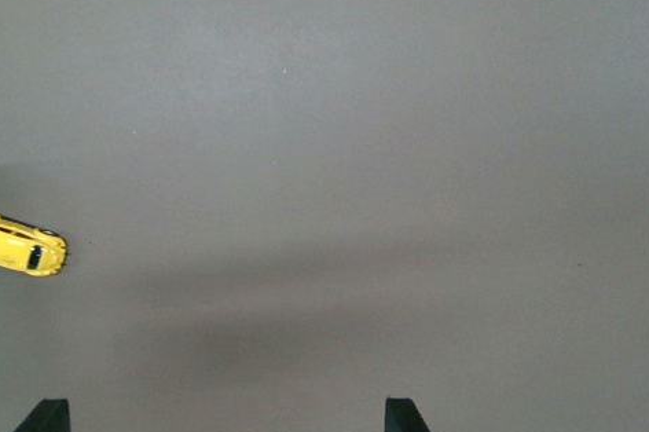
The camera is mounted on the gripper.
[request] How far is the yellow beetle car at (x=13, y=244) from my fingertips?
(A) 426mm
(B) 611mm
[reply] (A) 426mm
